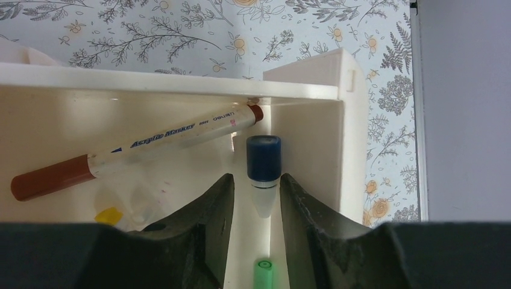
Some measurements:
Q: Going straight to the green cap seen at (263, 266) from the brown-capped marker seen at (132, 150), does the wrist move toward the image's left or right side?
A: Right
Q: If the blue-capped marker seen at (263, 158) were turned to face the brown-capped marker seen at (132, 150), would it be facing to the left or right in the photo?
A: Left
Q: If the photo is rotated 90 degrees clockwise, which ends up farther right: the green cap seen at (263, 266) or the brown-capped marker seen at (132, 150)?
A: The brown-capped marker
